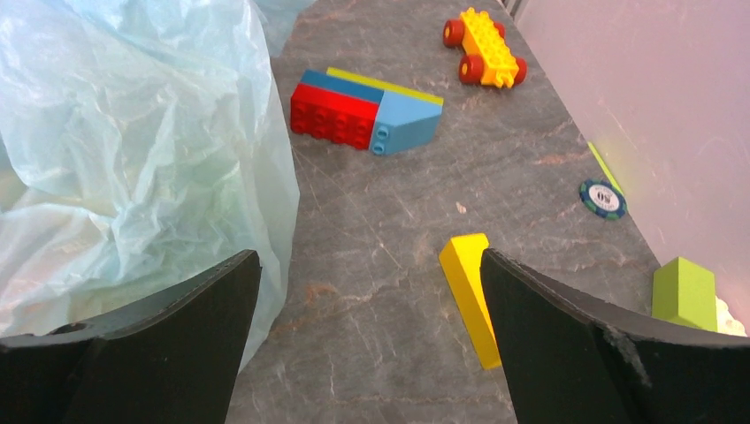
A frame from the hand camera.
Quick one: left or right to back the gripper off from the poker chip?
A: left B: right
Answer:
A: left
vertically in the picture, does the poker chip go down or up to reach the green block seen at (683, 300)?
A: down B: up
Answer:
A: down
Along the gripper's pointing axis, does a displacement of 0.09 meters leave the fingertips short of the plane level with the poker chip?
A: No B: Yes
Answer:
B: Yes
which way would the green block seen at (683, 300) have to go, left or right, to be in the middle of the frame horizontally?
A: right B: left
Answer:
B: left
